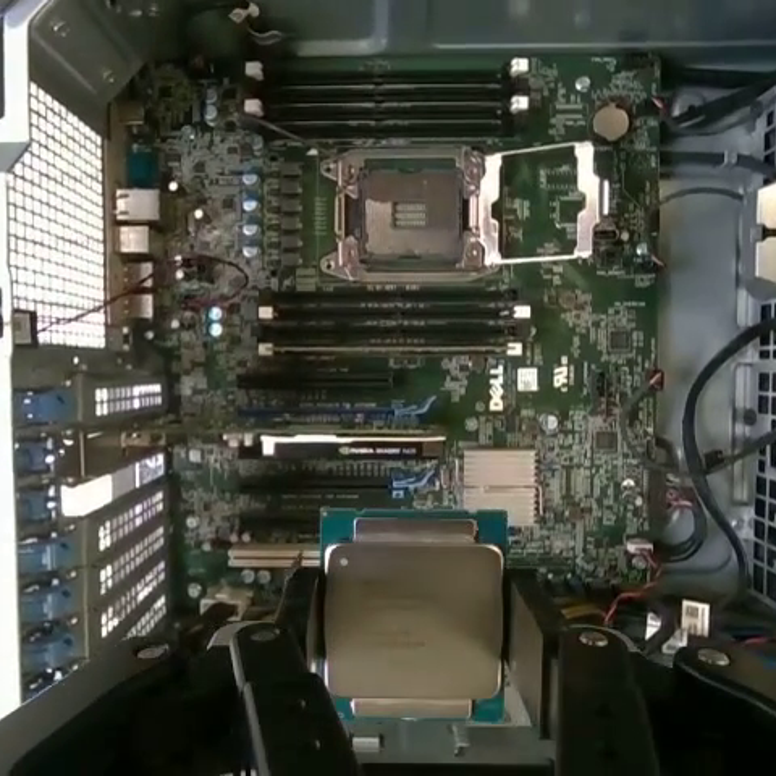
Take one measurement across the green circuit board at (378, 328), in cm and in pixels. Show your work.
True size: about 29.0 cm
Endpoints: (157, 335), (655, 321)
Apparent size = sqrt((655 - 157)^2 + (335 - 321)^2) = 498 px
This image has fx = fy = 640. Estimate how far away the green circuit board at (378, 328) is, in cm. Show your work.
Distance = focal length * true size / apparent size = 640 * 29.0 / 498 = 37.3 cm
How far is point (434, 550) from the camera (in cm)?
15.4
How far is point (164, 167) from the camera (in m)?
0.368
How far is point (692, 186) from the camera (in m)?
0.380
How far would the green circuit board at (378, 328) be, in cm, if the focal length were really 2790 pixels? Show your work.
Distance = focal length * true size / apparent size = 2790 * 29.0 / 498 = 162.5 cm
